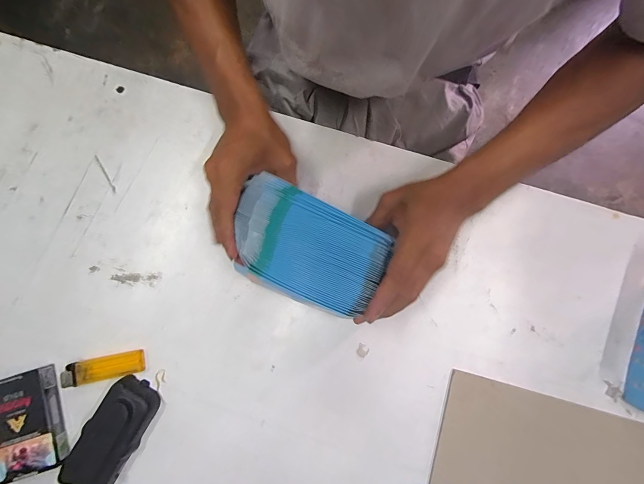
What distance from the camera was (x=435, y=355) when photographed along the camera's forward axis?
0.329 m

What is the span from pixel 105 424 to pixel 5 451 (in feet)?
0.317

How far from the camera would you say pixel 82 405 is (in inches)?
12.57

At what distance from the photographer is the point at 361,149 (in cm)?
36.6

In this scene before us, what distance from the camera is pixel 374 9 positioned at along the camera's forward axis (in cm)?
24.2

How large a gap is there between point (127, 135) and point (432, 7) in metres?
0.341

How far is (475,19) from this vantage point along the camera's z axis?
0.823ft

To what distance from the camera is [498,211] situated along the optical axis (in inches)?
13.86

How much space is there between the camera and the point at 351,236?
0.294 metres

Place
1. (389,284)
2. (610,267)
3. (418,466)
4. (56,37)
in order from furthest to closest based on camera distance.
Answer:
(56,37) > (610,267) > (418,466) > (389,284)

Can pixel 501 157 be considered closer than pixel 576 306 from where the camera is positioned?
Yes

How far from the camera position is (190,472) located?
313 mm

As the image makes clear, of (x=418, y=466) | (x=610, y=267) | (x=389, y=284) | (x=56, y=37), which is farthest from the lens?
(x=56, y=37)

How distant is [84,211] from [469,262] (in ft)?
1.433

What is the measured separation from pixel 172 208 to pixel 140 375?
0.182 meters

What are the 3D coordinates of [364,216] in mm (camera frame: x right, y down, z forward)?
(48, -29, 351)

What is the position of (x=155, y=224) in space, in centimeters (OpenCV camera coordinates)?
(-18.8, -1.9, 35.0)

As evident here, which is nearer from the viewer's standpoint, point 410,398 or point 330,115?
point 410,398

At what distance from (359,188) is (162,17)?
1194mm

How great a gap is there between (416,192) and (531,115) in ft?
0.487

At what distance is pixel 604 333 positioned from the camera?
0.333 metres

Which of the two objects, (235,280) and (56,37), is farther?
(56,37)

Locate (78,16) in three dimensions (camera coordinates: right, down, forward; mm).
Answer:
(-901, -836, 1150)
